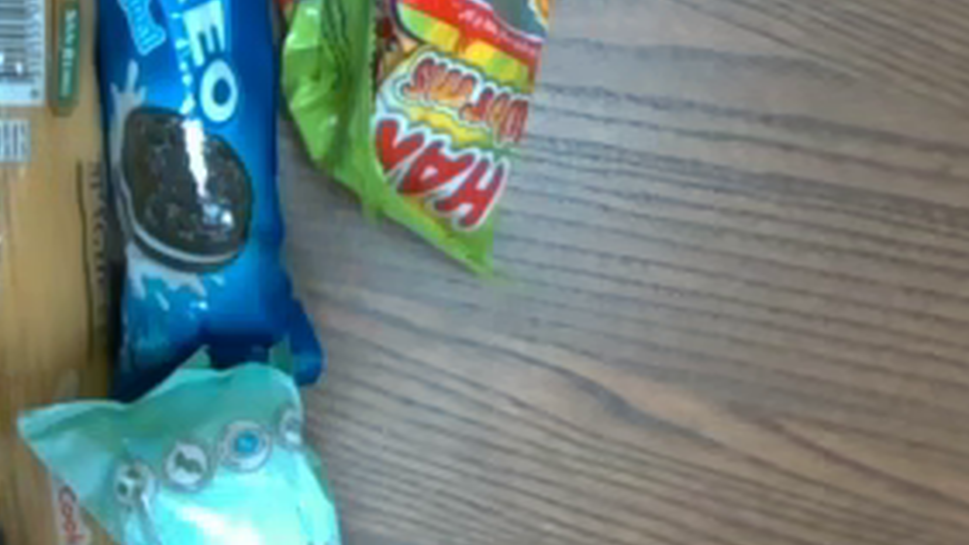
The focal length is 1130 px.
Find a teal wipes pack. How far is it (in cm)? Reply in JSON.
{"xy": [191, 474], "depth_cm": 29.4}
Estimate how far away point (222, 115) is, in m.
0.309
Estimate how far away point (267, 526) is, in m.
0.299
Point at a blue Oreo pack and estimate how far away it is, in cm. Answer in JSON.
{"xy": [184, 36], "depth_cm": 30.4}
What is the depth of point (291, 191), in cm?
34.8
